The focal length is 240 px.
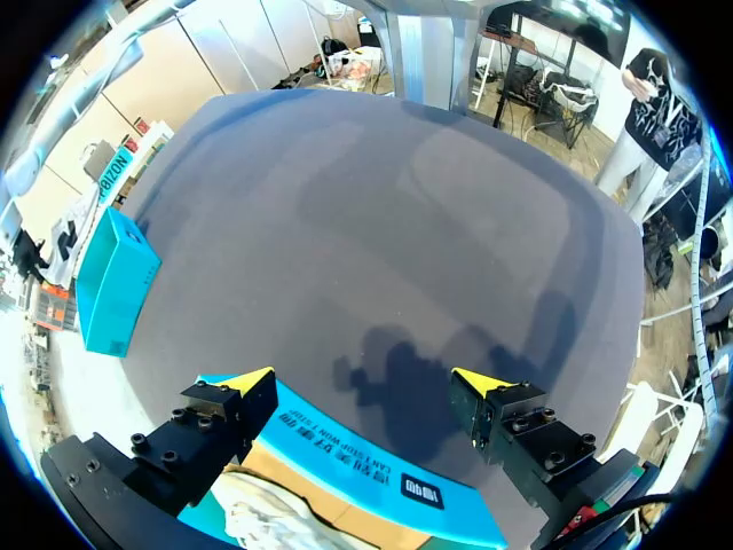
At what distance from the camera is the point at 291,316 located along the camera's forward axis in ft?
1.132

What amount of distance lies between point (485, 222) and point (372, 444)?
1.202ft

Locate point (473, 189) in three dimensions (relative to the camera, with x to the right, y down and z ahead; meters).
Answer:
(0.187, -0.156, 0.366)

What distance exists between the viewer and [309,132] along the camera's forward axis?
1.553ft

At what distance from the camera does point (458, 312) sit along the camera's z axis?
12.27 inches

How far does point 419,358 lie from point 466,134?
0.444 meters

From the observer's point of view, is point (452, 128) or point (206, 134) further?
point (206, 134)

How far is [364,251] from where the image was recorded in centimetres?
35.9

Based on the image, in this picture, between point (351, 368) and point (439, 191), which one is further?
point (439, 191)

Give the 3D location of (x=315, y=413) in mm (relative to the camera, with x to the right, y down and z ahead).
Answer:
(-65, 176, 284)

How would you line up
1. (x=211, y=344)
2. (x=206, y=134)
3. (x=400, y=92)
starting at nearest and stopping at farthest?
1. (x=211, y=344)
2. (x=206, y=134)
3. (x=400, y=92)

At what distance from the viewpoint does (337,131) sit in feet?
1.506

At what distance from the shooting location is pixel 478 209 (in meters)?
0.354

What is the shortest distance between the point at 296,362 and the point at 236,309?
141 millimetres

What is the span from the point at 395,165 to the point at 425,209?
0.358 feet

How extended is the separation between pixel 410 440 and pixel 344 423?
0.093m

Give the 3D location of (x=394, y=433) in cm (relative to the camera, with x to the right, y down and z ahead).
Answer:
(4.0, 20.3, 27.4)

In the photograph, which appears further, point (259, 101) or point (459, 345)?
point (259, 101)

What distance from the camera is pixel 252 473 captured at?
10.29 inches

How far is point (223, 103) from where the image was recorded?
661mm

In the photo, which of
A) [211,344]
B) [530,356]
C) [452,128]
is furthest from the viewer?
[452,128]

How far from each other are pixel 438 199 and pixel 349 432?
373mm

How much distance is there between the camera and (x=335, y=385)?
306mm
